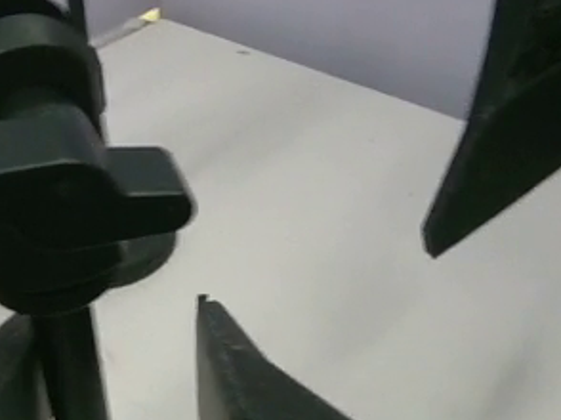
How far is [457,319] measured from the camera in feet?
1.62

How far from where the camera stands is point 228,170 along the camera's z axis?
614mm

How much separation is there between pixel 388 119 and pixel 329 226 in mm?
166

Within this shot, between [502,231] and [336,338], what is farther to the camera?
[502,231]

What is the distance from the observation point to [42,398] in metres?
0.13

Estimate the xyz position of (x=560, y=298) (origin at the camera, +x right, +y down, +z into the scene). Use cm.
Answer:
(17.9, 5.8, 51.7)

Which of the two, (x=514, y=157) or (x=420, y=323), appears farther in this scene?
(x=420, y=323)

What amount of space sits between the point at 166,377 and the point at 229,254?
0.12 meters

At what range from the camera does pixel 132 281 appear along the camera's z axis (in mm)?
500

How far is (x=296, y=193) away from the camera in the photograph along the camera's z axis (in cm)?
59.2

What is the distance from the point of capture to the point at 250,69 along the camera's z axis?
75.3 cm

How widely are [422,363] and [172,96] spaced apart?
0.36m

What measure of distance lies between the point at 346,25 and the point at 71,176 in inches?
27.34

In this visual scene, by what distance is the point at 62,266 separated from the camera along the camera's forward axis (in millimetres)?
104

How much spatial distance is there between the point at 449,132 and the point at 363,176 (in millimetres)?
106

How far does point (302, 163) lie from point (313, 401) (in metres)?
0.53

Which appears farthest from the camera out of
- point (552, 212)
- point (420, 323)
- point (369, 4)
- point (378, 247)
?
point (369, 4)

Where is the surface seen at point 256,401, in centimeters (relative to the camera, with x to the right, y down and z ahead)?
(-0.3, 2.4, 9.3)

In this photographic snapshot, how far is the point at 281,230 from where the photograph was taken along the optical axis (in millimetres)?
556

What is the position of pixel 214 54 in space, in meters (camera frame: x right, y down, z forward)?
(-0.070, -0.161, 0.778)

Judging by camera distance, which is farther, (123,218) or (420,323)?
(420,323)

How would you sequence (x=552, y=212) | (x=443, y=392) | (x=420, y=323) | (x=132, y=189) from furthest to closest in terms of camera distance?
1. (x=552, y=212)
2. (x=420, y=323)
3. (x=443, y=392)
4. (x=132, y=189)

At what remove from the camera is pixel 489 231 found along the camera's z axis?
22.36 inches
